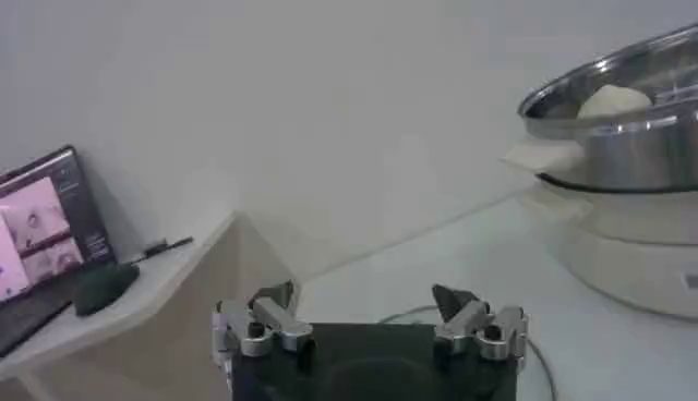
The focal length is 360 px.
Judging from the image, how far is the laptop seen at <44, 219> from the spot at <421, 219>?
Approximately 73.6 centimeters.
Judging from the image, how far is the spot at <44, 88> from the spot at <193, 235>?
Approximately 38.7 centimeters.
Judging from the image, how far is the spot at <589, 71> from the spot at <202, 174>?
Approximately 66.0 centimeters.
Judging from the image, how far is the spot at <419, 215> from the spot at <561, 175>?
Approximately 37.3 centimeters.
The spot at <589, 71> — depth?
Approximately 47.2 centimeters.
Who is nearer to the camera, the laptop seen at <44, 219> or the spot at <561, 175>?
The spot at <561, 175>.
